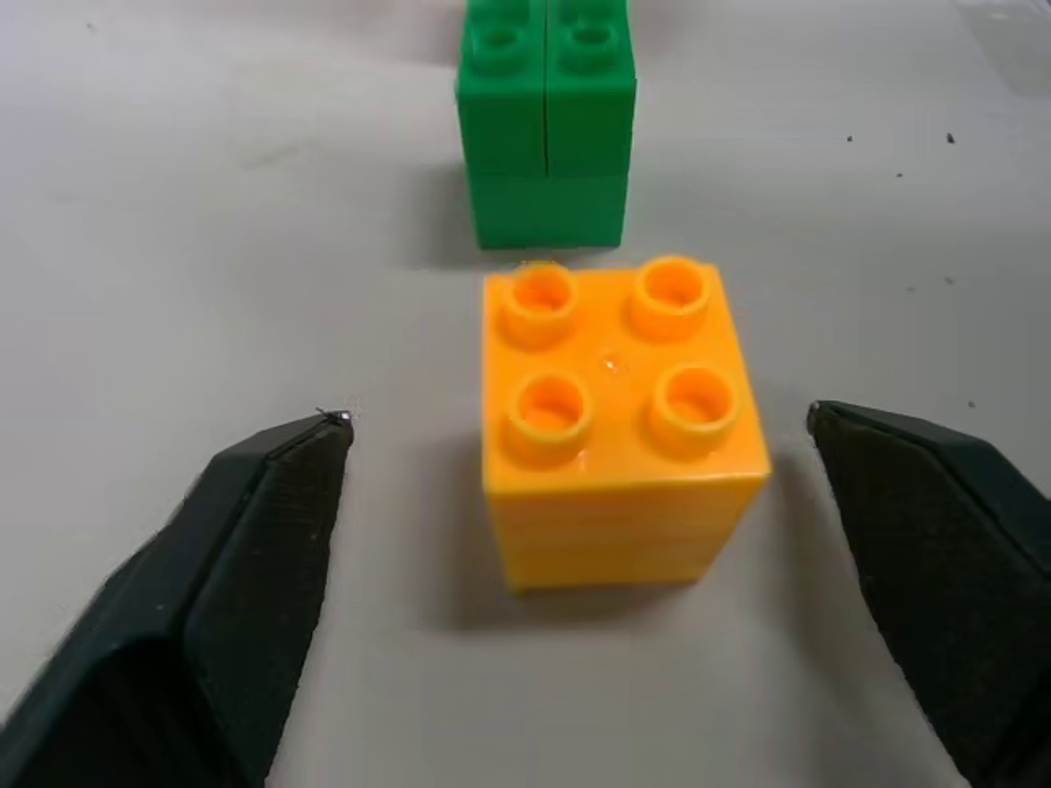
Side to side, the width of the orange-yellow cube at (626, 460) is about 3.2 centimetres.
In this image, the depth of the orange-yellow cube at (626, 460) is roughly 7.4 centimetres.
